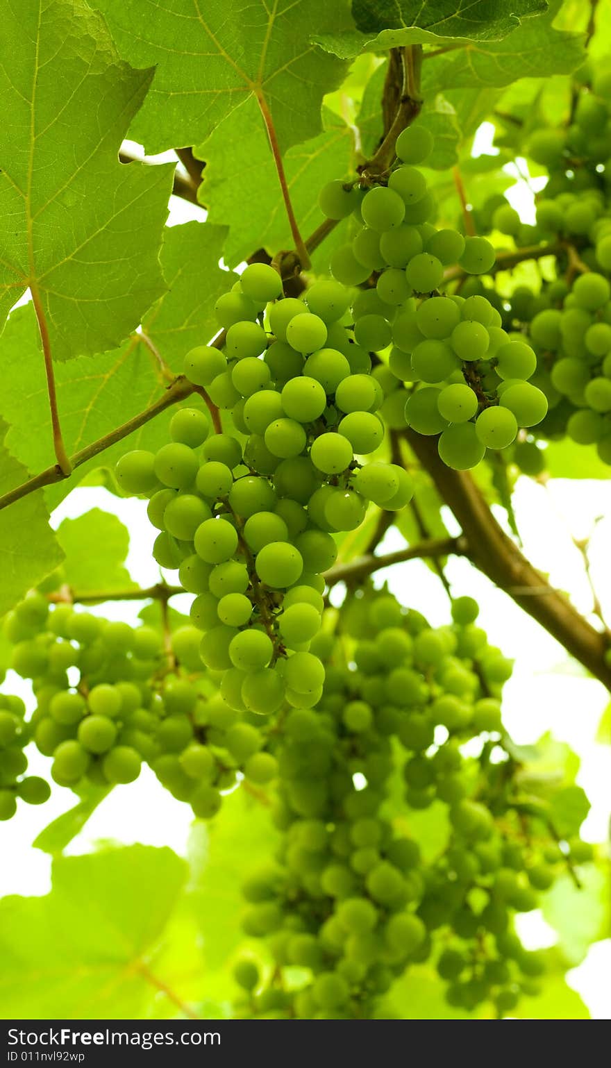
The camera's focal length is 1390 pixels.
Check if the bunch of grapes located at (370, 855) is closer to camera than pixel (4, 121). Answer: no
Quick one: depth of the brown vine stem located at (49, 383)? In m, please. Answer: 0.504
How far from the camera would you say pixel (378, 844) is? In m, please. Answer: 0.731
Between the bunch of grapes located at (370, 855) and the brown vine stem located at (49, 383), how far is it? In m, please. Answer: 0.328
In this picture, how far from the camera is pixel (112, 876)? In m, please. Answer: 0.886
Find the distance between pixel (601, 892) and the camera. In m, please. Answer: 0.999
